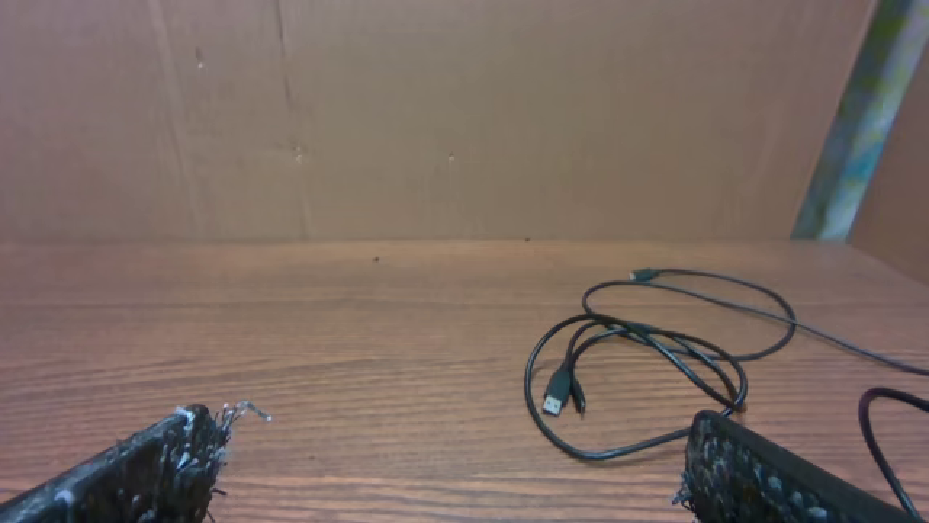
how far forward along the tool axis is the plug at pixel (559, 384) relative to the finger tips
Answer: 22.2 centimetres
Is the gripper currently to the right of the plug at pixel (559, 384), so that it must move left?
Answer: no
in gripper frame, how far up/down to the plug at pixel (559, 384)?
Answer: down by 16.9 centimetres
